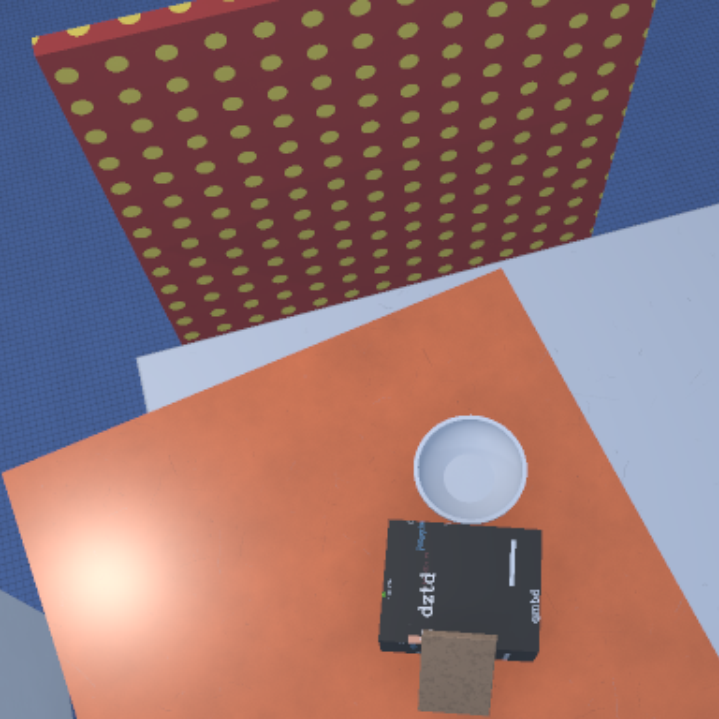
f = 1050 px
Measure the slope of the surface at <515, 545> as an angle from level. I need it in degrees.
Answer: 0°
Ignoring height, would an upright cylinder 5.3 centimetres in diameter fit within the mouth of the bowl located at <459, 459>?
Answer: Yes
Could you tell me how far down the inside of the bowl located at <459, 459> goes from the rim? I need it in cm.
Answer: 2.4 centimetres
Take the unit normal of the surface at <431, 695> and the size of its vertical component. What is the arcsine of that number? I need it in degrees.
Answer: 37°
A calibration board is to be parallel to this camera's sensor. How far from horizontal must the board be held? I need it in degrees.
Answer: 24°
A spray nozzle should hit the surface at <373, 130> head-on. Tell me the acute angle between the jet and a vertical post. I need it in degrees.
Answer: 90°
